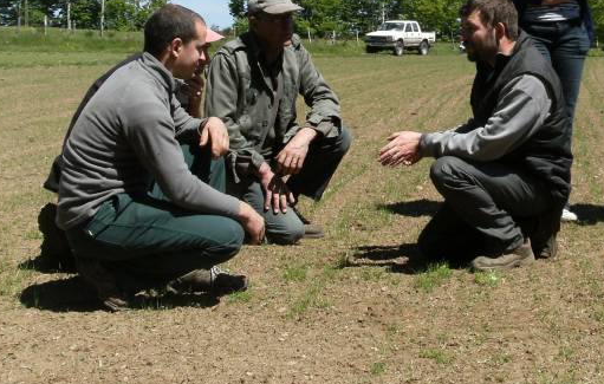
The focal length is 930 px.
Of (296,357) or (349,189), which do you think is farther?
(349,189)

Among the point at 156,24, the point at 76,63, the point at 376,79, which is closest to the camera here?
the point at 156,24

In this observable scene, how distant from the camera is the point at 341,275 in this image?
17.2ft

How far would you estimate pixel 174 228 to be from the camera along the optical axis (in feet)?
14.6

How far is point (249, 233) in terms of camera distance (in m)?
4.60

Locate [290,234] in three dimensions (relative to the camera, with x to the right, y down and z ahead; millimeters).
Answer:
(-76, 274, 5977)

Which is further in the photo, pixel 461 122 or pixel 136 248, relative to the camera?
pixel 461 122

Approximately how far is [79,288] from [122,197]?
0.86 meters

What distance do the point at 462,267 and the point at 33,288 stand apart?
241 centimetres

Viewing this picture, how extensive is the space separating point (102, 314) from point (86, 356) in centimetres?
60

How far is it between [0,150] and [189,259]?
625 centimetres

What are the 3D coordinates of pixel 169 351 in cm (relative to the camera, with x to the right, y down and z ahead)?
(-57, 69, 402)

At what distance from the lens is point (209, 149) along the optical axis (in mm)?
5053

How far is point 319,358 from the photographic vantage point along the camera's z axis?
394 centimetres

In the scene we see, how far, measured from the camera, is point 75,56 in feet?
113

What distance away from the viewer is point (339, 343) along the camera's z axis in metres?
4.13

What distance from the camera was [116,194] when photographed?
4.49 m

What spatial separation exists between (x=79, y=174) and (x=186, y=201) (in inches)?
20.8

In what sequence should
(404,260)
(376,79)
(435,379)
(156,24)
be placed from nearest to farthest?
(435,379)
(156,24)
(404,260)
(376,79)

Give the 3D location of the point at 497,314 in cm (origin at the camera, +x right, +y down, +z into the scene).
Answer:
(94, 59, 447)

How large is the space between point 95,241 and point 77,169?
14.2 inches

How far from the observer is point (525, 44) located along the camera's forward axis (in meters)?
5.00
